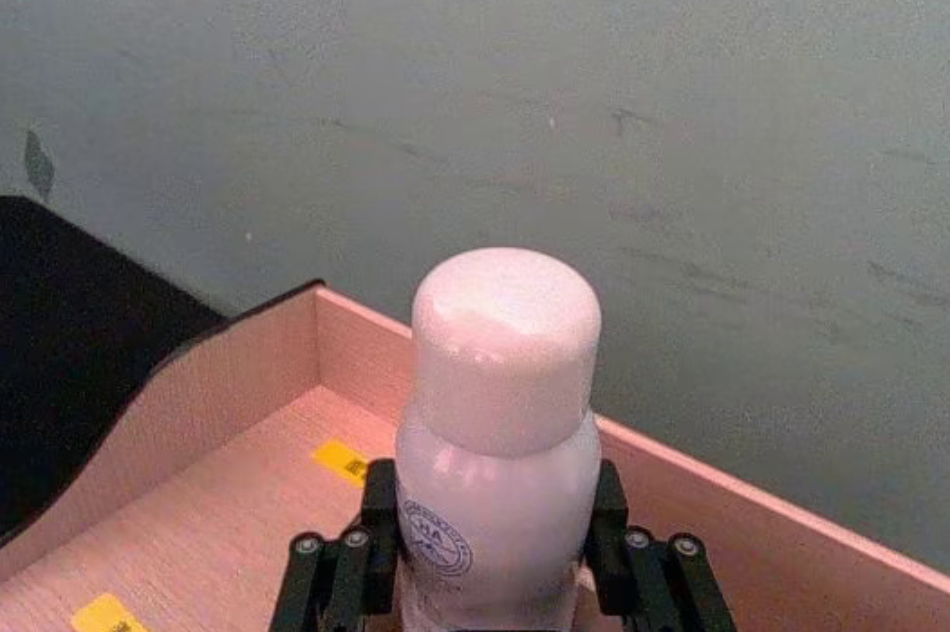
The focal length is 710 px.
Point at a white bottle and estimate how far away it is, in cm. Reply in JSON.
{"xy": [495, 459], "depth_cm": 12.4}
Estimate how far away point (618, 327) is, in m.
0.34
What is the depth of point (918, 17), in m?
0.22
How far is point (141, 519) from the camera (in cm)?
27.2
